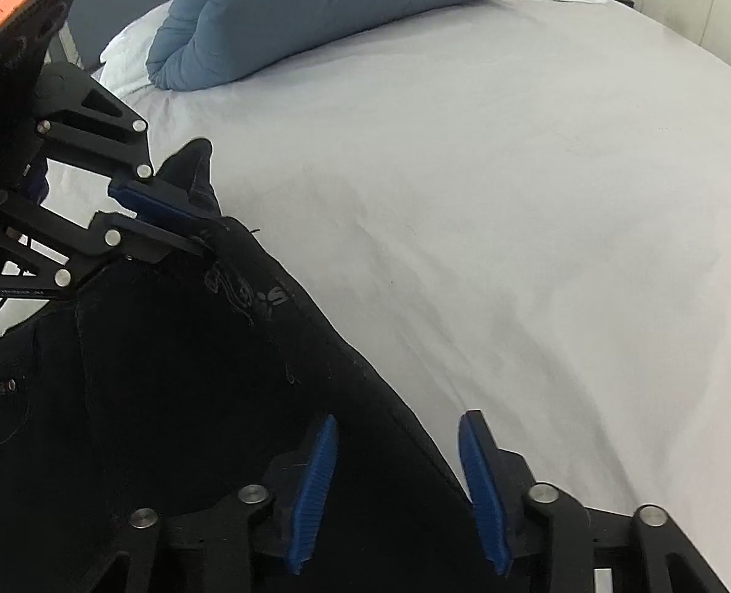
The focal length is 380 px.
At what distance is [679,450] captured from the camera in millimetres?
163

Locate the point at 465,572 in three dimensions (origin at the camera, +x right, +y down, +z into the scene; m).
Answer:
(0.053, 0.152, 0.164)

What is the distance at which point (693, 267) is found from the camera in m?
0.230

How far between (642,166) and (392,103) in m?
0.281

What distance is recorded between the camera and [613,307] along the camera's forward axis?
0.224 m

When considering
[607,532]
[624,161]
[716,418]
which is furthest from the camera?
[624,161]

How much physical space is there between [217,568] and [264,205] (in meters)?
0.299

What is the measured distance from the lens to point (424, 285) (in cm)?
25.2

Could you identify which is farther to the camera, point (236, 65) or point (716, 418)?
point (236, 65)

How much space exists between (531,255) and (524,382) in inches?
3.87

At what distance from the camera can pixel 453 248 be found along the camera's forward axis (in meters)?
0.269

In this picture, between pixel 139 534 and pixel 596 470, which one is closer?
pixel 139 534

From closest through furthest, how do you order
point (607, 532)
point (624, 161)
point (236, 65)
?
point (607, 532)
point (624, 161)
point (236, 65)

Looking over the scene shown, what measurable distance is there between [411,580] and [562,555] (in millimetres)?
157

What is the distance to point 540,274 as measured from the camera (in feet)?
0.811

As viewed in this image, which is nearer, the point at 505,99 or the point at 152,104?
the point at 505,99

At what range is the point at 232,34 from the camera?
0.433 m

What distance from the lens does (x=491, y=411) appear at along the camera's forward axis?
0.201 m

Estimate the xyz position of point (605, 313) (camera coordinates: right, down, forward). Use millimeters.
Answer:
(163, 9, 223)

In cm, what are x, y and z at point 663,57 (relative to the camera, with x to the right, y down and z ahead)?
(58.7, -52.1, 48.5)

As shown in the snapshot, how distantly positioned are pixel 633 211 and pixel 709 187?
0.145m

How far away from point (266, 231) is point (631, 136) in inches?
15.78

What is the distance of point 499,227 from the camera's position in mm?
274
